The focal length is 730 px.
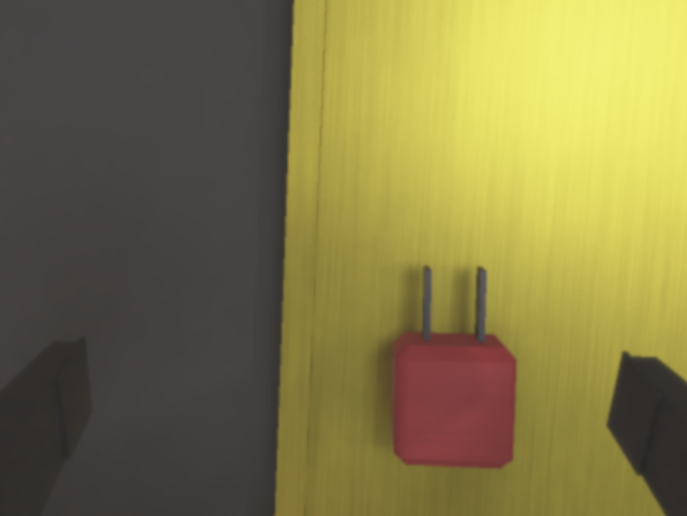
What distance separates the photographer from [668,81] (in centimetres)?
18.0

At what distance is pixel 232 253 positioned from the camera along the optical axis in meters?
0.19

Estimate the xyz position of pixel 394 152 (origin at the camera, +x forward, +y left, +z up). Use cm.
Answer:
(18.3, -1.3, 2.6)

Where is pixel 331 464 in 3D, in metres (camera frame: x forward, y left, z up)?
(0.194, 0.003, -0.054)

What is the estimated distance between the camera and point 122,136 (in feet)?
0.61

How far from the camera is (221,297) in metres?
0.19

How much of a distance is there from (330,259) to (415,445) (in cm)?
5.0

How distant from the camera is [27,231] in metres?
0.19

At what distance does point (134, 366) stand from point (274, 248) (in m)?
0.05

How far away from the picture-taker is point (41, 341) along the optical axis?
195 millimetres

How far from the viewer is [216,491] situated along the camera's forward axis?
19.9 cm

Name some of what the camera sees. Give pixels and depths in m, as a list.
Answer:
- plug (453, 392): 0.171 m
- tray (586, 218): 0.185 m

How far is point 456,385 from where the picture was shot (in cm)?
17.1

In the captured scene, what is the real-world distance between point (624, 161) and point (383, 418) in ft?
0.29

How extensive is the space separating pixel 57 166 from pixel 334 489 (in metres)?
0.11
